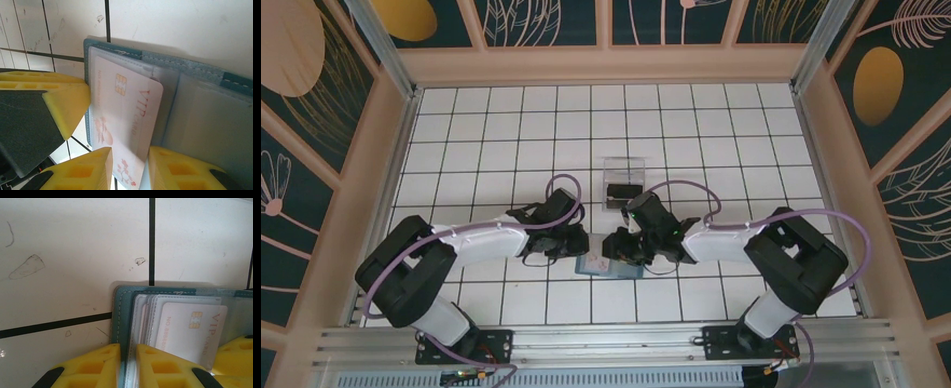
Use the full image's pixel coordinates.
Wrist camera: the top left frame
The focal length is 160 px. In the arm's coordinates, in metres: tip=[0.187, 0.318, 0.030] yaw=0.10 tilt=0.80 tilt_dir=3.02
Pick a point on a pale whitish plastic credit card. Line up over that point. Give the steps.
Pale whitish plastic credit card: at (126, 103)
Spot straight below the gripper: (136, 150)
Gap right in the picture ≈ -0.008 m
Gap up in the picture ≈ 0.029 m
Picture right, in the arm's axes = (cos(yaw), sin(yaw)) = (cos(0.10), sin(0.10)) = (0.995, 0.100)
Picture up, in the arm's axes = (-sin(yaw), cos(yaw)) = (-0.100, 0.995)
Move = gap right × picture right + gap up × picture up = -0.008 × (0.995, 0.100) + 0.029 × (-0.100, 0.995) = (-0.011, 0.028) m
New position = tip + move = (0.187, 0.318) + (-0.011, 0.028) = (0.176, 0.346) m
Length of the move = √((-0.011)² + 0.028²) = 0.030 m
Already lined up (within 0.02 m)? 0.030 ≥ 0.02, so no
